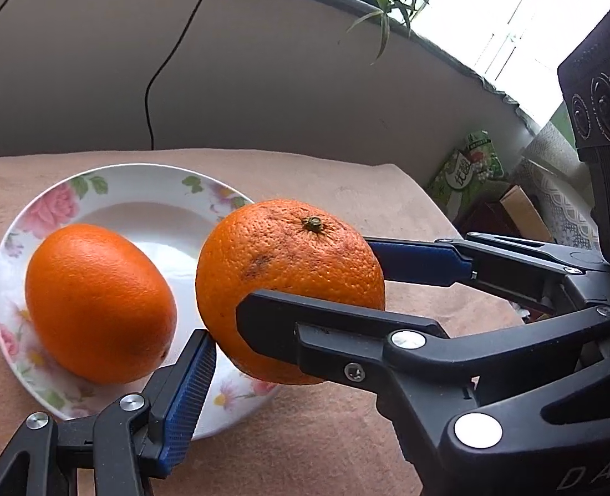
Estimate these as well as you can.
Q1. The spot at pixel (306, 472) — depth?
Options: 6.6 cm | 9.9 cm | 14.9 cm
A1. 14.9 cm

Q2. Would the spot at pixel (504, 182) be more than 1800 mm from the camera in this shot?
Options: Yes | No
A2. No

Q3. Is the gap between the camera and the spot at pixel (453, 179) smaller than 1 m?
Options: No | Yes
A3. Yes

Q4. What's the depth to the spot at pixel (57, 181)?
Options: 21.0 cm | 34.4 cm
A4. 21.0 cm

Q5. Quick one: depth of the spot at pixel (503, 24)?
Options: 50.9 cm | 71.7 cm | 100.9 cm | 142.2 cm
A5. 142.2 cm

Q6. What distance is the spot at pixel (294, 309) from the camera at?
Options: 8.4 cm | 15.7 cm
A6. 8.4 cm

